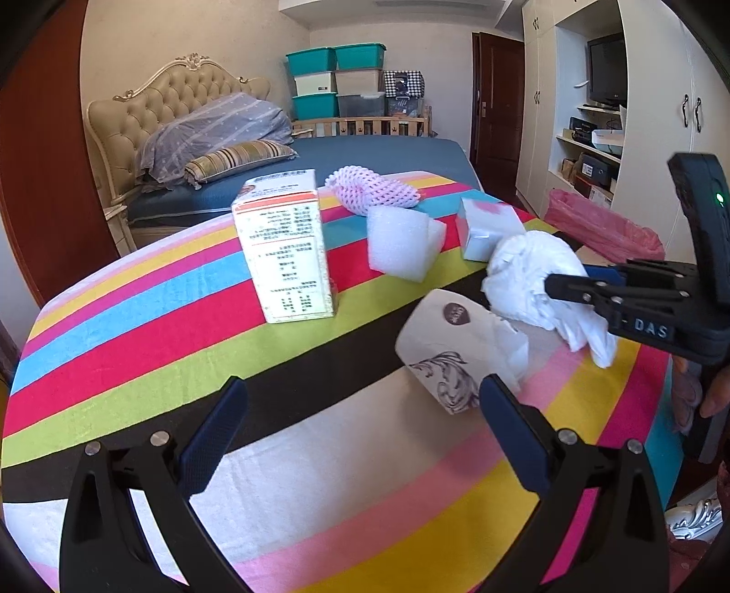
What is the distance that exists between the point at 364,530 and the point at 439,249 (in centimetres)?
24.2

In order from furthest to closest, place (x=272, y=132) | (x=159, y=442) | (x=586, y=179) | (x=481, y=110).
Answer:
(x=481, y=110) → (x=272, y=132) → (x=586, y=179) → (x=159, y=442)

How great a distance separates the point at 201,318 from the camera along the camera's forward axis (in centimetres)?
21.3

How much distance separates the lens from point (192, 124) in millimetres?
1210

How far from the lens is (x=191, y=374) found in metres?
0.168

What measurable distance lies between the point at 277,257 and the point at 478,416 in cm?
15.4

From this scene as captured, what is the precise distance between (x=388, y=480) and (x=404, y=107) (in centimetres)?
347.7

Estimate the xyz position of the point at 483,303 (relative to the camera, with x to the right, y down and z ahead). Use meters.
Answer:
(0.098, 0.003, 0.219)

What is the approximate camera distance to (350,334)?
0.198m

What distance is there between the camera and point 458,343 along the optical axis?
12.8cm

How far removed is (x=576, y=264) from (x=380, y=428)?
0.176 metres

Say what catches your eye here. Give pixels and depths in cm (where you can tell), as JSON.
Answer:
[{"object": "upright printed carton", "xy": [284, 247], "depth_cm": 16.3}, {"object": "pink foam net sleeve", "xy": [372, 189]}]

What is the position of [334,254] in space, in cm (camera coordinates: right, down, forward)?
(-3.1, -4.5, 27.9)

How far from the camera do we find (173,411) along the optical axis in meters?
0.144

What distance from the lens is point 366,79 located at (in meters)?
2.524

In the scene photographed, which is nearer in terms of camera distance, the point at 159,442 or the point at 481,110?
the point at 159,442

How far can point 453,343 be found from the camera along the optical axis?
0.129m
